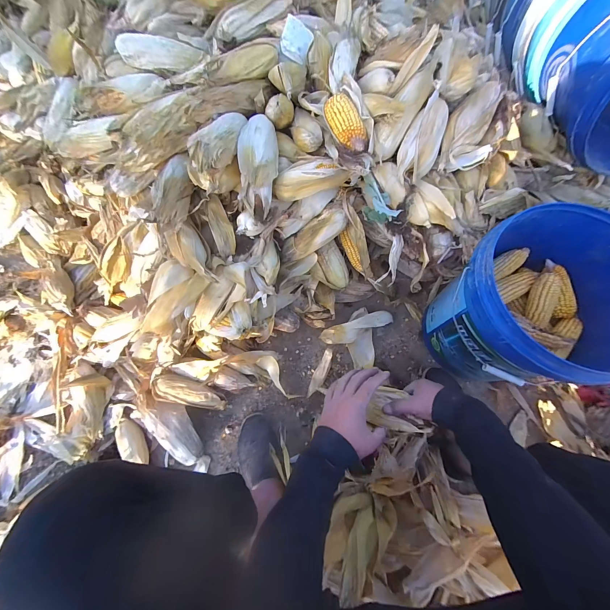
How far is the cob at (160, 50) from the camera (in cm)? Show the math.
Endpoints: (114, 43), (206, 55)
Physical size ≈ 19.7 cm
Size in pixels = √((206 - 114)² + (55 - 43)²) = 93 px
Focal length ≈ 280 px
Distance = focal length · physical size / size in pixels = 280 · 19.7 / 93 = 59.3 cm
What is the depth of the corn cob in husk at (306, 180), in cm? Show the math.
Endpoints: (273, 193), (347, 170)
Physical size ≈ 15.1 cm
Size in pixels = √((347 - 273)² + (193 - 170)²) = 77 px
Distance = focal length · physical size / size in pixels = 280 · 15.1 / 77 = 54.9 cm
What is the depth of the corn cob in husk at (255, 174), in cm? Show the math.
Endpoints: (258, 114), (258, 220)
Physical size ≈ 20.4 cm
Size in pixels = 220 - 114 = 106 px
Distance = focal length · physical size / size in pixels = 280 · 20.4 / 106 = 53.9 cm
